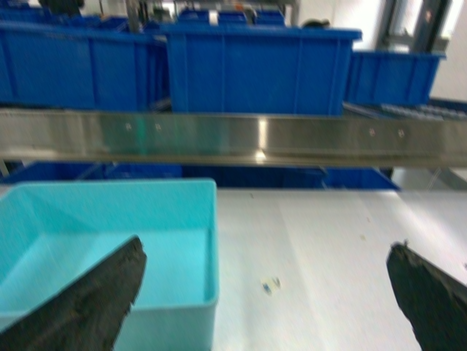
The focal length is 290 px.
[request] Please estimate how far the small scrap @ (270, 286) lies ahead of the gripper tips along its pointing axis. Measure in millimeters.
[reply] 211 millimetres forward.
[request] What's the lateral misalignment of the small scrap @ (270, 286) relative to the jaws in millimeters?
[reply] For the small scrap @ (270, 286): 31 millimetres to the right.
